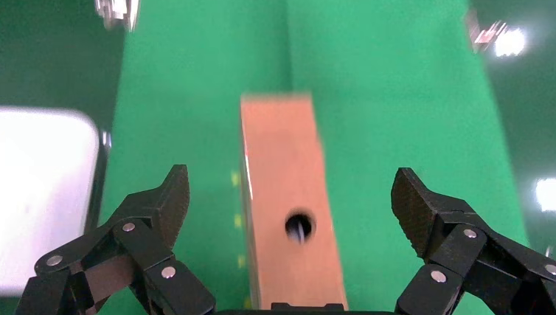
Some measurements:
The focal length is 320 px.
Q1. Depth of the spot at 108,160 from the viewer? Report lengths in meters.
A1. 0.471m

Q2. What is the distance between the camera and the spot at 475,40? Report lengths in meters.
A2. 0.556m

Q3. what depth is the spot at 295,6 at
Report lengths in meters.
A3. 0.564m

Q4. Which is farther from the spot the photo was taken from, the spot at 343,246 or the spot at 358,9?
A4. The spot at 358,9

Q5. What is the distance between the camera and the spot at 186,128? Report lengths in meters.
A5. 0.485m

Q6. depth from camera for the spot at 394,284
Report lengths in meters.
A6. 0.425m

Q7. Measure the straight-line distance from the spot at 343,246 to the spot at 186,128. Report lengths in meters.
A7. 0.285m

